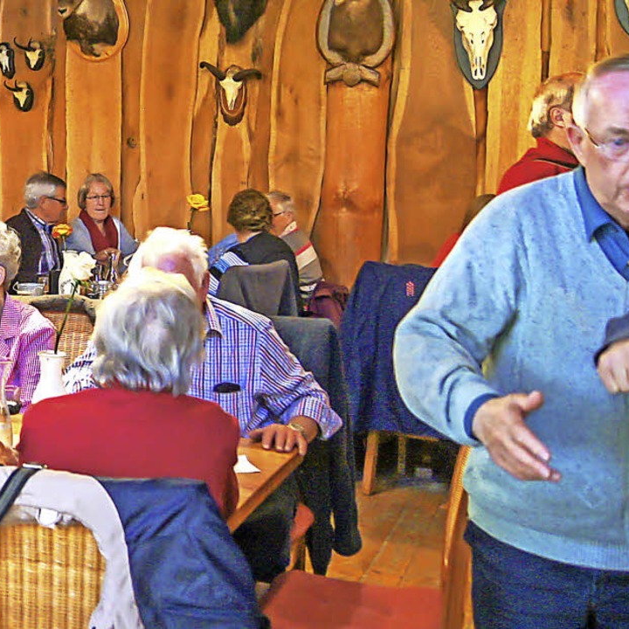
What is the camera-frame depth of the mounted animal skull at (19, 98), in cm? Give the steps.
Edges: (14, 81), (30, 110)
Real size across the line of sight ~ 24.0 cm
Apparent size = sqrt((30 - 14)**2 + (110 - 81)**2) = 33 px
Focal length ~ 980 px
Distance from the camera = focal length * real size / apparent size = 980 * 24.0 / 33 = 712.7 cm
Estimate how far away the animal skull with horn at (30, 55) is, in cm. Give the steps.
Edges: (14, 39), (33, 70)
Real size across the line of sight ~ 25.9 cm
Apparent size = sqrt((33 - 14)**2 + (70 - 39)**2) = 36 px
Distance from the camera = focal length * real size / apparent size = 980 * 25.9 / 36 = 705.1 cm
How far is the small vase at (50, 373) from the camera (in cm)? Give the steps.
Edges: (51, 350), (43, 400)
Real size across the line of sight ~ 12.3 cm
Apparent size = sqrt((51 - 43)**2 + (400 - 350)**2) = 51 px
Distance from the camera = focal length * real size / apparent size = 980 * 12.3 / 51 = 236.4 cm
